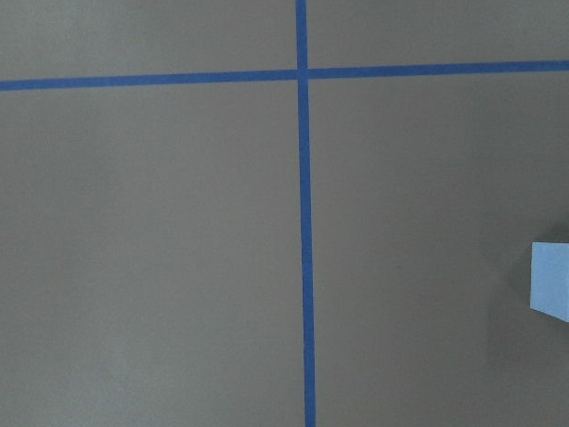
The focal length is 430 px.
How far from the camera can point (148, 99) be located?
0.404m

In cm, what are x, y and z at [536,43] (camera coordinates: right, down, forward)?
(22.4, -15.1, 38.0)

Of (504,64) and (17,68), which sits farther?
(17,68)

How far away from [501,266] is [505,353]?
78 millimetres

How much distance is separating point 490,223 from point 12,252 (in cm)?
44.8

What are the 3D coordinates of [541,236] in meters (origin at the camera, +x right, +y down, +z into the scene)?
(0.229, 0.020, 0.382)

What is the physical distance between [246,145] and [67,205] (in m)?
0.181

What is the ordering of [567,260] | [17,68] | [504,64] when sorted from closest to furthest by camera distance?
1. [567,260]
2. [504,64]
3. [17,68]

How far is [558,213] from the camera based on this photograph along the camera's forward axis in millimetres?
380

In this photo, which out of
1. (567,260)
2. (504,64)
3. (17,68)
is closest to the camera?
(567,260)

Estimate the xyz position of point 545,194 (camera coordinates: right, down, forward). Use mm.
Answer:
(232, -17, 381)

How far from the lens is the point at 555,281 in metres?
0.359

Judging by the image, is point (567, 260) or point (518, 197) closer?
point (567, 260)

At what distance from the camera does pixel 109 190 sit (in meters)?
0.408

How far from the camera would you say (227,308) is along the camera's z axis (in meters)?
0.401

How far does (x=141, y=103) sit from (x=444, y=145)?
11.08 inches

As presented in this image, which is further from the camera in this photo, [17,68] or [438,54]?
[17,68]

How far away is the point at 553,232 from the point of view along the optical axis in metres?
0.381

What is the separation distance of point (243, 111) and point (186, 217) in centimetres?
11.2

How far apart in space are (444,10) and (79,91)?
13.59 inches

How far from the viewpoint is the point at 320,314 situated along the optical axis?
39.6 centimetres

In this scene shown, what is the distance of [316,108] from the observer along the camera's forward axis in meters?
0.394

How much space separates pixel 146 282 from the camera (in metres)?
0.406
